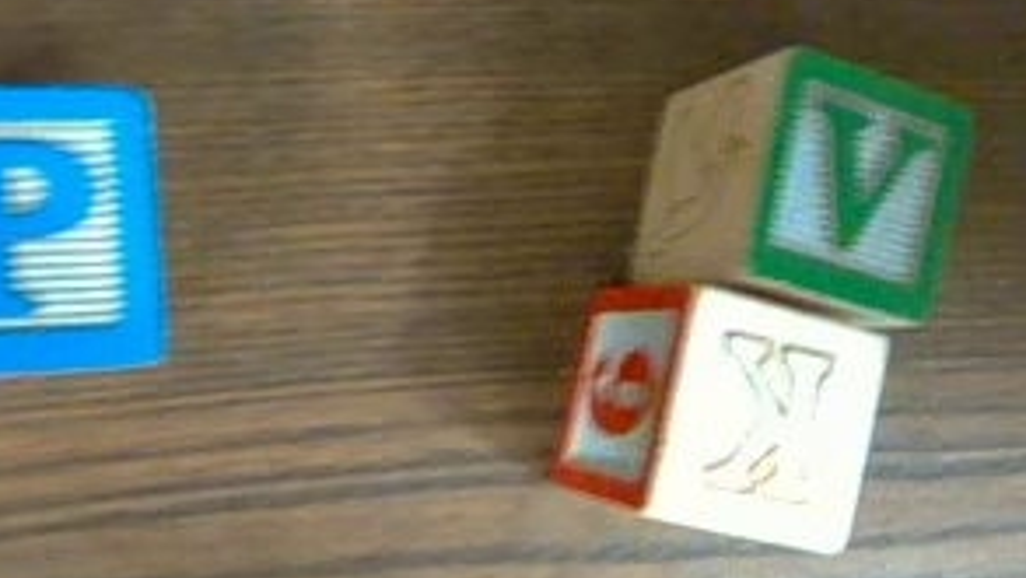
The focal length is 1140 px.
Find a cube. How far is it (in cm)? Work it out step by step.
Position in the image: (726, 383)
Edges: (578, 378), (865, 444)
Span in pixels = sqrt((865 - 578)**2 + (444 - 378)**2) = 294 px
Actual span ~ 4.0 cm
Depth = focal length * actual span / span in pixels = 1140 * 4.0 / 294 = 15.5 cm
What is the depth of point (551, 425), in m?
0.17
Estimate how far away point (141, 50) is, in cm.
15.3
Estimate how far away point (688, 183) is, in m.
0.16
